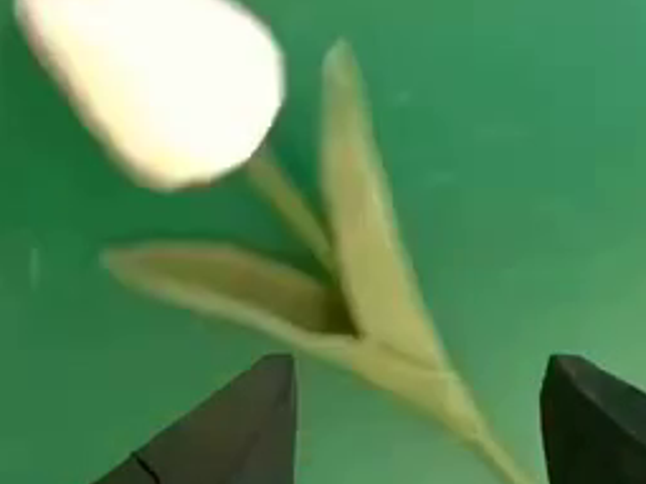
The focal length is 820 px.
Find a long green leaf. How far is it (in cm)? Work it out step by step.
Pixel: (376, 267)
Opposite edges: (324, 89), (404, 354)
Span in pixels = sqrt((404 - 324)^2 + (354 - 89)^2) = 277 px
Physical span ≈ 7.6 cm
Distance = focal length * physical span / span in pixels = 820 * 7.6 / 277 = 22.5 cm
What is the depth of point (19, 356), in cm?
19.7
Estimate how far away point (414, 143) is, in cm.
21.3
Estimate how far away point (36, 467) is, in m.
0.20
